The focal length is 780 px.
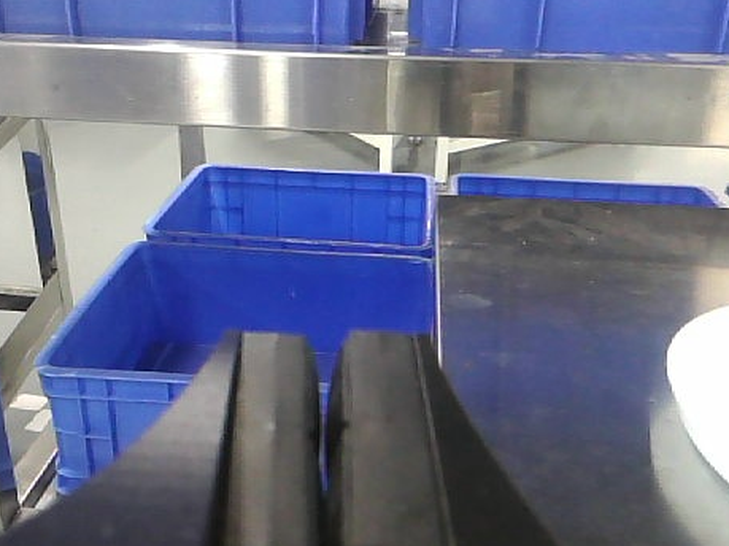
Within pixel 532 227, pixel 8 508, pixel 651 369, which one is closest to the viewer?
pixel 651 369

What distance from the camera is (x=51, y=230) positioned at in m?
1.495

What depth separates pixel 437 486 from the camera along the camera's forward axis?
8.3 centimetres

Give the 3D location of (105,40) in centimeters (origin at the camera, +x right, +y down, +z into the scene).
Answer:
(-20.2, -18.1, 58.5)

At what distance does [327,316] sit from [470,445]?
3.507 ft

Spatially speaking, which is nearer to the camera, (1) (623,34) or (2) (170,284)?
(1) (623,34)

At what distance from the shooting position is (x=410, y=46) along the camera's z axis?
0.599 meters

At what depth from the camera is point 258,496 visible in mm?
84

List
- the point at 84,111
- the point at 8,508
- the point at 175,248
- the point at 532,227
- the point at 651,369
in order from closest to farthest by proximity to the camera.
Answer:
the point at 651,369 → the point at 532,227 → the point at 84,111 → the point at 8,508 → the point at 175,248

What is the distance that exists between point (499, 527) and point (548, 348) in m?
0.334

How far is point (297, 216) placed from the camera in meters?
1.310

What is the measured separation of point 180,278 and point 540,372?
842mm

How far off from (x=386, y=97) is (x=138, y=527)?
527 millimetres

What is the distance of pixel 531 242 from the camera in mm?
508

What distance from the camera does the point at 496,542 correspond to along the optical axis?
0.246ft

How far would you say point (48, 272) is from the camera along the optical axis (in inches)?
60.22

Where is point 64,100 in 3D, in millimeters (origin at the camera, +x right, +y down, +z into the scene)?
(-234, -134, 585)

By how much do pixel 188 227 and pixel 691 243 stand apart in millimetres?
890

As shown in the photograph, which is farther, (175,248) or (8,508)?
(175,248)

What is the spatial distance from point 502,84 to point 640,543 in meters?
0.355

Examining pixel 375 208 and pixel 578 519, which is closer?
pixel 578 519

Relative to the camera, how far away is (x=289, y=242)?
1.124 metres

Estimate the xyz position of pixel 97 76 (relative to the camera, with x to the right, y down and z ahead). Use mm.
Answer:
(-204, -150, 575)
